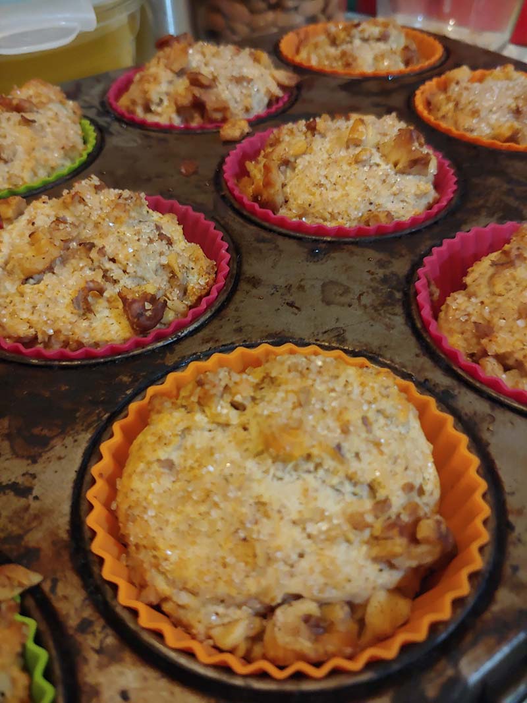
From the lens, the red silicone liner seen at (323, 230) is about 9.0in away.
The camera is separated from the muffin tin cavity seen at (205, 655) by 5.8in.
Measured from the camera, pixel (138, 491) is 6.5in away.
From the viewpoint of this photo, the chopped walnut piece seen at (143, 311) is 8.1in away.
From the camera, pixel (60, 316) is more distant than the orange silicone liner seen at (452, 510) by 1.4in.
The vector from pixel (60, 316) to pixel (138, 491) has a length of 2.3in.
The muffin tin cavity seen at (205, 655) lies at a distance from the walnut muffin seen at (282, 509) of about 1.1in.
